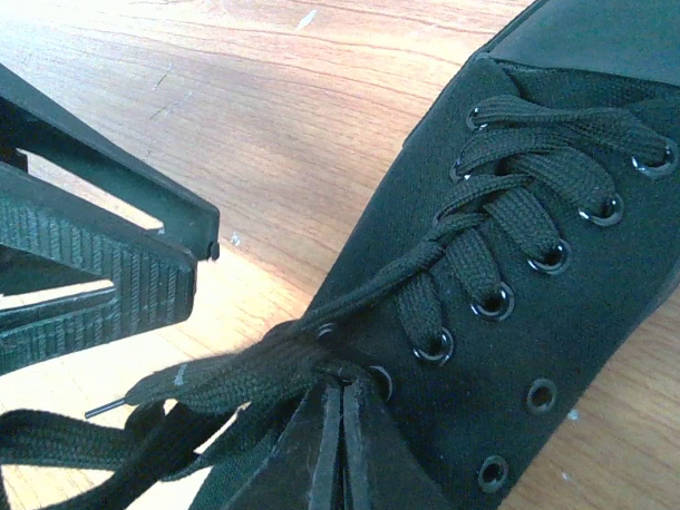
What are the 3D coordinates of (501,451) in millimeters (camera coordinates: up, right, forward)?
(-42, 34, 93)

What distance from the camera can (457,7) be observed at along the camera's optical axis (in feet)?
0.619

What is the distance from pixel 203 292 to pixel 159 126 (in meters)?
0.112

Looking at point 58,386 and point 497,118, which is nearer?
point 497,118

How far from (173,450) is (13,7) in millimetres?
477

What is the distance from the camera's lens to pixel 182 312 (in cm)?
9.5

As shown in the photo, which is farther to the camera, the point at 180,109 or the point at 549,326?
the point at 180,109

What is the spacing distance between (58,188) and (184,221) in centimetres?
4.0

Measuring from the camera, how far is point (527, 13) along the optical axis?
13.4cm

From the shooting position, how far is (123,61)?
28.5 centimetres

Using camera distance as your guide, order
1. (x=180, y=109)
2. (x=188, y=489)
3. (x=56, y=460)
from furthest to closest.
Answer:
(x=180, y=109) > (x=188, y=489) > (x=56, y=460)

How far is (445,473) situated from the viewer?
0.092 meters

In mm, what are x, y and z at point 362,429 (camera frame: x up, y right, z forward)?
(-28, 4, 70)

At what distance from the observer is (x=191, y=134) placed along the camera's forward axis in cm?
23.4

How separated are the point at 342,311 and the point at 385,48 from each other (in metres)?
0.143

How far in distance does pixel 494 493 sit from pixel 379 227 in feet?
0.247

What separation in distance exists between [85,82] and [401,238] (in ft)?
0.924

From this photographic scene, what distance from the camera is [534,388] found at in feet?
0.306

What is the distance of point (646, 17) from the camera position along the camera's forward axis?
0.362 ft

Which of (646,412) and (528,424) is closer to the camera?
(528,424)

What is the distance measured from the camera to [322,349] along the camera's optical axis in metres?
0.103

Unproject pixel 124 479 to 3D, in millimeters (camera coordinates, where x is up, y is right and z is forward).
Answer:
(-48, -46, 93)

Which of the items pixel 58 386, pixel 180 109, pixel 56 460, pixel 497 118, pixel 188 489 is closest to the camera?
pixel 56 460
